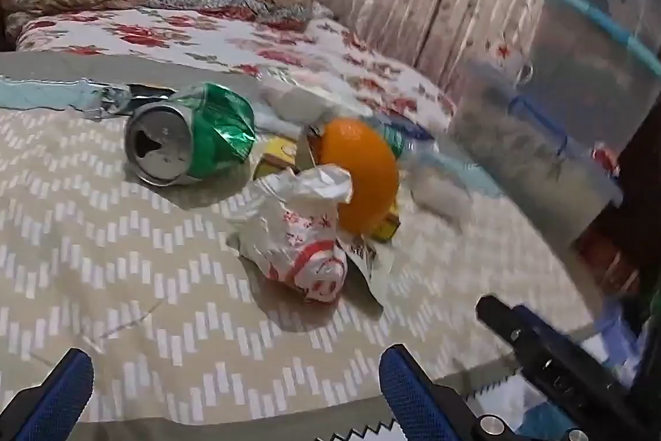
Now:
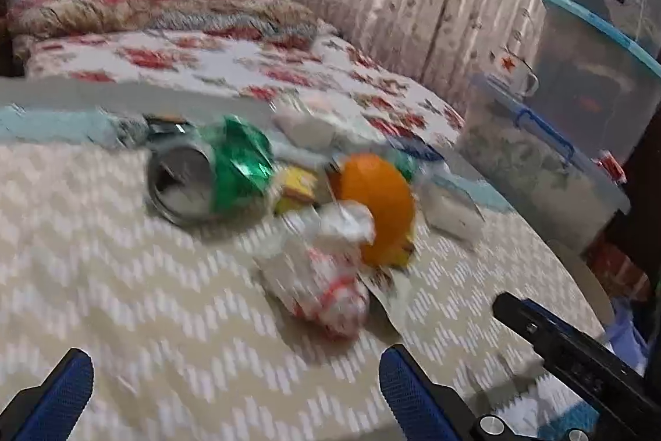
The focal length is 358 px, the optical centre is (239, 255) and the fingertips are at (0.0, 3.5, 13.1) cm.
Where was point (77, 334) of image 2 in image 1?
[46, 294]
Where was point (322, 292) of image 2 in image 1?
[298, 254]
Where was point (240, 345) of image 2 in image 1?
[212, 309]
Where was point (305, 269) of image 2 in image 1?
[281, 232]
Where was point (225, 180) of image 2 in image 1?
[204, 143]
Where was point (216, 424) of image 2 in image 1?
[184, 390]
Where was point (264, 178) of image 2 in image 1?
[245, 143]
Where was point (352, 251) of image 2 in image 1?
[330, 213]
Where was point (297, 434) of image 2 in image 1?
[268, 403]
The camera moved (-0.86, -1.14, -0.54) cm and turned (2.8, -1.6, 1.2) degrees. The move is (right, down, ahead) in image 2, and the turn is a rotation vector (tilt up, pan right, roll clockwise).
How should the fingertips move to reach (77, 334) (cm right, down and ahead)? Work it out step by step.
In image 1: (46, 294)
Lens distortion: too large to triangulate
Depth by eye ≈ 17.1 cm
Right of the camera ≈ -8.5 cm
Down from the camera ≈ 4.2 cm
From the fingertips = (right, down, depth) − fingertips = (-8.5, 4.2, 17.1) − (0.0, 3.5, 13.1) = (-8.5, 0.7, 4.0) cm
Between the fingers? no
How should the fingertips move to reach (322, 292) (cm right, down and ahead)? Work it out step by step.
In image 1: (298, 254)
Lens distortion: small
With the camera's turn undone = (298, 254) rotated by (-2.8, 1.6, -1.2) degrees = (309, 270)
Disparity in y = 270 − 292 = -22 px
Pixels from centre = 270 − 255 = 15 px
Depth = (focal length × move down − pixels from centre × move ahead) ÷ disparity = (358 × (-1.14) − 15 × (-0.54)) ÷ (-22) = (-408.12 − (-8.1)) ÷ (-22) = -400.02 ÷ (-22) = 18.2 cm
Right of the camera = (x − centre x) × depth ÷ focal length = (322 − 239) × 18.2 ÷ 358 = 4.2 cm
Down from the camera = (y − centre y) × depth ÷ focal length = (292 − 255) × 18.2 ÷ 358 = 1.9 cm
From the fingertips = (right, down, depth) − fingertips = (4.2, 1.9, 18.2) − (0.0, 3.5, 13.1) = (4.2, -1.6, 5.1) cm
Between the fingers? no
